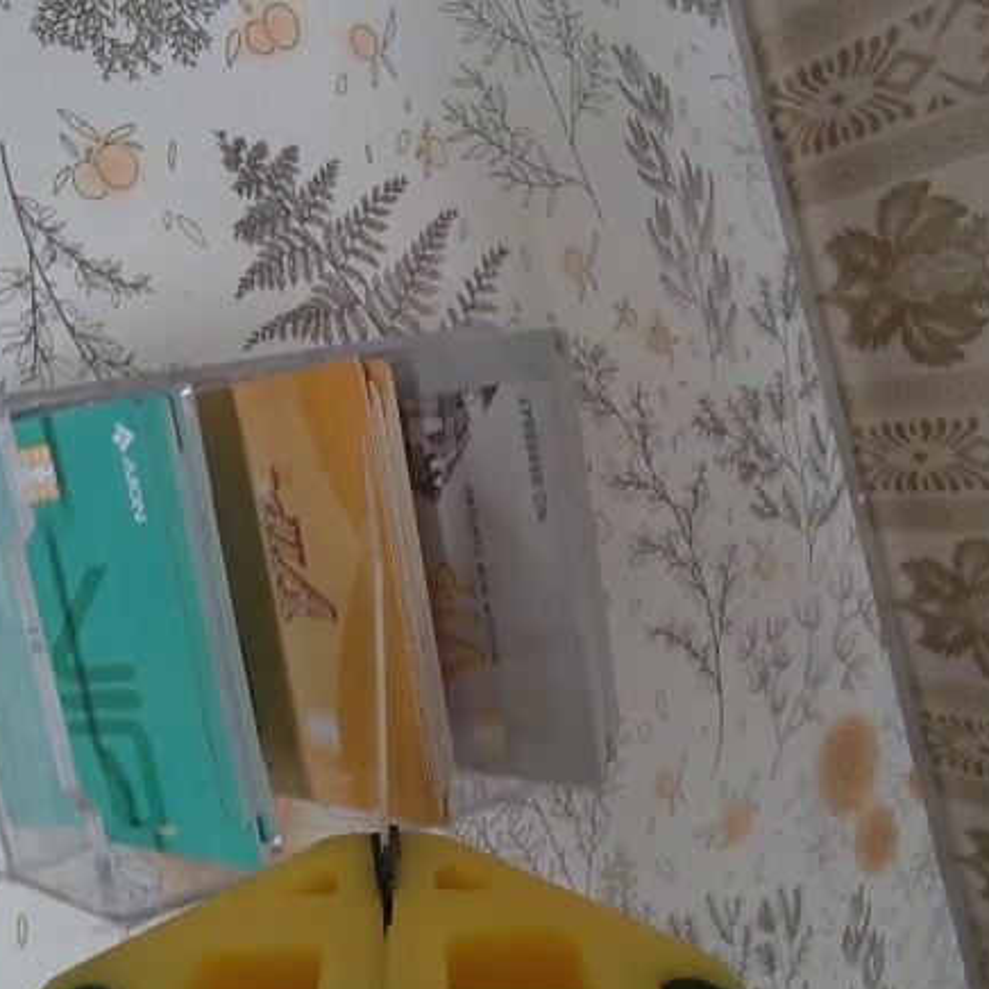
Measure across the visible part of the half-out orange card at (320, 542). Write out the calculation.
Actual size ≈ 9.2 cm
Endpoints: (292, 372), (365, 810)
Size in the image = √((365 − 292)² + (810 − 372)²) = 444 px
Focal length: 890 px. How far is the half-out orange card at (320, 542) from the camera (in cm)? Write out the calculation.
Depth = focal length × actual size ÷ size in the image = 890 × 9.2 ÷ 444 = 18.4 cm
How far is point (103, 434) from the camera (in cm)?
16.5
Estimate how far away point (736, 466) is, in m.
0.315
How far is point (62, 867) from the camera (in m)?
0.204
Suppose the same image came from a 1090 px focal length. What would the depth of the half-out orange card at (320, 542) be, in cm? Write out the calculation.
Depth = focal length × actual size ÷ size in the image = 1090 × 9.2 ÷ 444 = 22.6 cm
